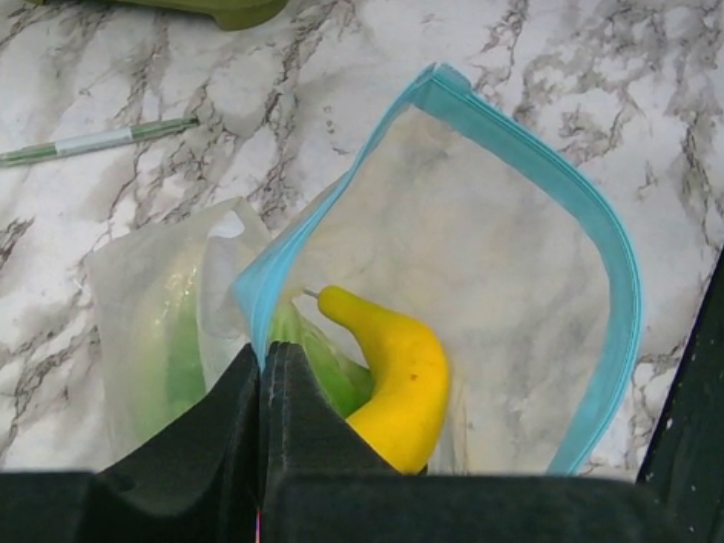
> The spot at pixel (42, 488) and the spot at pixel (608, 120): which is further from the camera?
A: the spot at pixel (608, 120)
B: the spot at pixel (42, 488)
A
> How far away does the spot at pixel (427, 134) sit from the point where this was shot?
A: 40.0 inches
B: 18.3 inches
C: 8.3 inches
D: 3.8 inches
B
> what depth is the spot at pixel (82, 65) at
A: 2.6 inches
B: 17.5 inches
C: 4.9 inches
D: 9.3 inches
B
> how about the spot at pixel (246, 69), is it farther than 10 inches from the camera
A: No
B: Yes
B
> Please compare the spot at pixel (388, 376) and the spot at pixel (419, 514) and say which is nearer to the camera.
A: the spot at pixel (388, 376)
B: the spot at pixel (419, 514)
B
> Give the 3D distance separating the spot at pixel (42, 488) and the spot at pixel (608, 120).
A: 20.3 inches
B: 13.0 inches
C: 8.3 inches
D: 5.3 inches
A
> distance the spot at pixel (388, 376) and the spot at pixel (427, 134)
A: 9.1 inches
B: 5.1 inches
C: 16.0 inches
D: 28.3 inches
A
